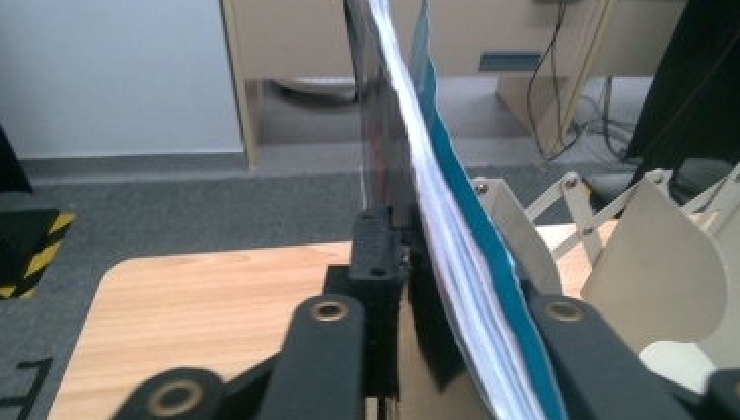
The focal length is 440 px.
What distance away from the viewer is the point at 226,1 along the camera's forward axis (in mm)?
1240

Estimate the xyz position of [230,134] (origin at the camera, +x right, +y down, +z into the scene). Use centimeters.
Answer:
(-48.0, -25.8, 152.0)

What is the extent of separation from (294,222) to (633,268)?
1167mm

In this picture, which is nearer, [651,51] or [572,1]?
[572,1]

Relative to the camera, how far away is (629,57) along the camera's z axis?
5.138ft

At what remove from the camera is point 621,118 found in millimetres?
1923

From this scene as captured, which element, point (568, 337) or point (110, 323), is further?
point (110, 323)

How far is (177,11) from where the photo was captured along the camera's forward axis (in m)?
1.240

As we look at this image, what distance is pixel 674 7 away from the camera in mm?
1462

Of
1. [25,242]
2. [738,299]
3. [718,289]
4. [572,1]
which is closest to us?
[718,289]

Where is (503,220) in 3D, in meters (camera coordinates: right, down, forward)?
(0.087, 0.007, 0.285)

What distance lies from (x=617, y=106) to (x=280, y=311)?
1.961m

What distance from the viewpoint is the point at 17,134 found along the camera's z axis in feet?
4.621

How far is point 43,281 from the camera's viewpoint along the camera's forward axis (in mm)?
1192

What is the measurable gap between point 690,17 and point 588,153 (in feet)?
2.152

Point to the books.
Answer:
(440, 205)

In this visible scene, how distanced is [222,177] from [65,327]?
0.675m

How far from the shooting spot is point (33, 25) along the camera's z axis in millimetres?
1210
